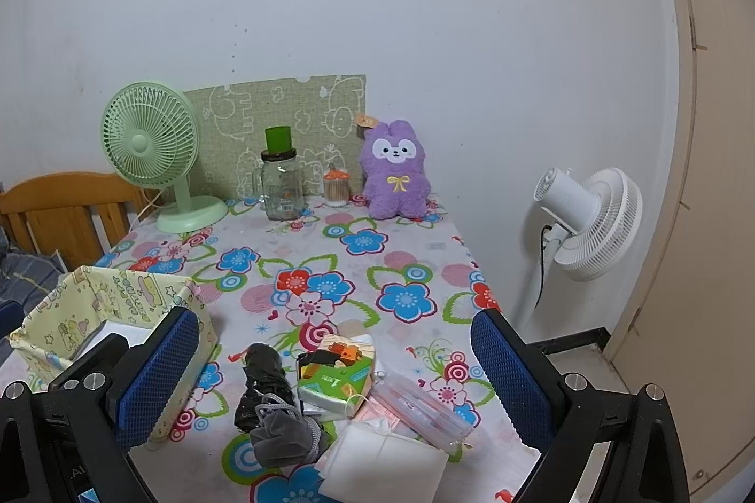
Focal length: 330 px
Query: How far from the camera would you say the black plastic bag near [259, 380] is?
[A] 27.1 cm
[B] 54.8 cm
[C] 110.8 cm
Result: [A]
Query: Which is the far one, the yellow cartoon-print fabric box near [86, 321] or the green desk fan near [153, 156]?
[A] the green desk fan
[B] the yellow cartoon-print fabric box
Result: [A]
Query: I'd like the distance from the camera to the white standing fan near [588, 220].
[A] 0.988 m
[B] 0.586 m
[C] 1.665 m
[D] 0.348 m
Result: [B]
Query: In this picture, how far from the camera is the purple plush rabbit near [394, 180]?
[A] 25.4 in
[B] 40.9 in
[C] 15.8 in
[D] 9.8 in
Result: [A]
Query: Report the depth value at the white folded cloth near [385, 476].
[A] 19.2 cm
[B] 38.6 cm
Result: [A]
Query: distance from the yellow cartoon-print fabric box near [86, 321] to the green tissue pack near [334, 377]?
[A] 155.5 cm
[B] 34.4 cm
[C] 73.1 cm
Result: [B]
